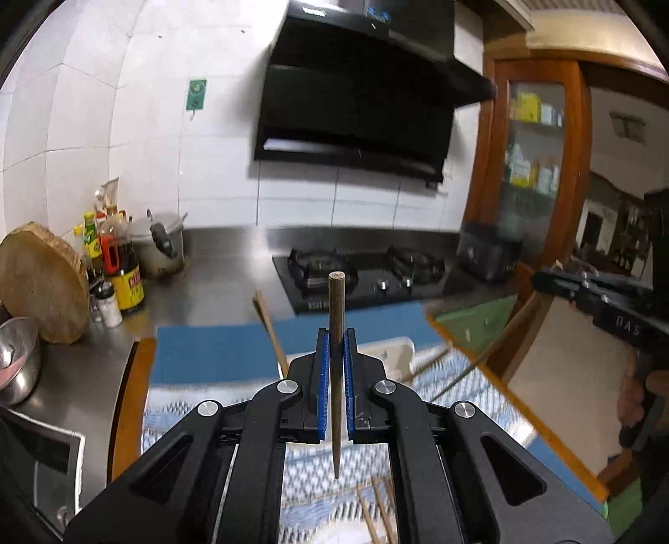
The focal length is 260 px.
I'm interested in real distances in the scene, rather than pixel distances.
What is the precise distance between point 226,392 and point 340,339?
0.385 meters

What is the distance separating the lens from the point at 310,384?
0.274 feet

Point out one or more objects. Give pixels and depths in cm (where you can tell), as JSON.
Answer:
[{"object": "blue mat", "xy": [209, 356], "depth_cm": 45.5}, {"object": "sink", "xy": [46, 469]}, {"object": "brown chopstick", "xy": [337, 398]}]

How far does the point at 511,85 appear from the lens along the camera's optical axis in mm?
930

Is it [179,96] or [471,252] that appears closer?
[179,96]

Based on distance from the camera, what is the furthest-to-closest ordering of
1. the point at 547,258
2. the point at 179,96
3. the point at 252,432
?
1. the point at 547,258
2. the point at 179,96
3. the point at 252,432

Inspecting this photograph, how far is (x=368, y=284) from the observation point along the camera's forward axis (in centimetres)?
91.1

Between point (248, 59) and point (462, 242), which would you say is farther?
point (462, 242)

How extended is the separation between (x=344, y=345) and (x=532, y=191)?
1.453m

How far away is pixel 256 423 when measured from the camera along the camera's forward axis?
62 mm

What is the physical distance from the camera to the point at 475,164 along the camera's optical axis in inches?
50.35

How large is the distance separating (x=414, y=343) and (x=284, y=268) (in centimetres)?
55.0

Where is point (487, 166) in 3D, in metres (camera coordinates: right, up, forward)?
(0.871, 0.604, 1.228)

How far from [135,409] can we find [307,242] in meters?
0.910

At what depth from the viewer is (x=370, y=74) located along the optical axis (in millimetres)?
785

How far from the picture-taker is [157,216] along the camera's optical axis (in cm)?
73.1

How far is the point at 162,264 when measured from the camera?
70.8cm

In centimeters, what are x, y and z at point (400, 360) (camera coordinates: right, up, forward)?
(9.6, -13.6, 37.0)
